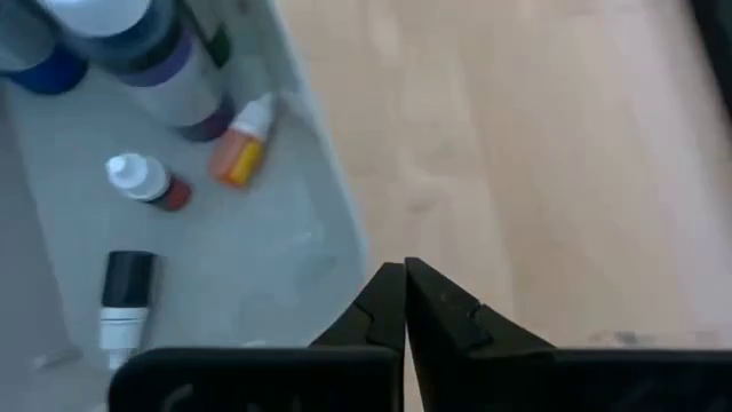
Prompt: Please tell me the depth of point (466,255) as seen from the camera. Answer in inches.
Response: I'd say 7.8 in.

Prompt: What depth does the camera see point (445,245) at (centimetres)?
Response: The camera is 19.7 cm from point (445,245).

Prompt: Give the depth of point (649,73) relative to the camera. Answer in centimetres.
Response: Roughly 23.3 cm from the viewpoint.

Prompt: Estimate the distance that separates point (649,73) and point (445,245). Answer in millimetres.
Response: Somewhere around 176 mm.

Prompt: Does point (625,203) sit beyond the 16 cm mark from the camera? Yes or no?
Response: Yes.

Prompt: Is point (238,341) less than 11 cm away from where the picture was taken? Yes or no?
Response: No.

